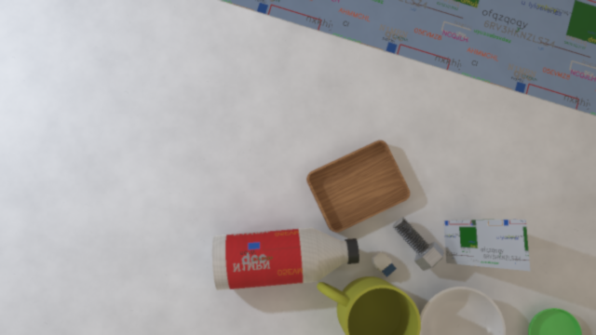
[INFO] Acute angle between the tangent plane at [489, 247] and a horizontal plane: 67 degrees
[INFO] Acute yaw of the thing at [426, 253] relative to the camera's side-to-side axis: 48 degrees
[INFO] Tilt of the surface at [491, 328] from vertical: 43 degrees
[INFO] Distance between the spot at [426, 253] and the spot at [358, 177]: 12.5 cm
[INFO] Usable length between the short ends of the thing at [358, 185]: 10.6 cm
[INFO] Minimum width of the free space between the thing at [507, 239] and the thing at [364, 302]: 7.2 cm
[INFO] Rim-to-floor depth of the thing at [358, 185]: 1.4 cm
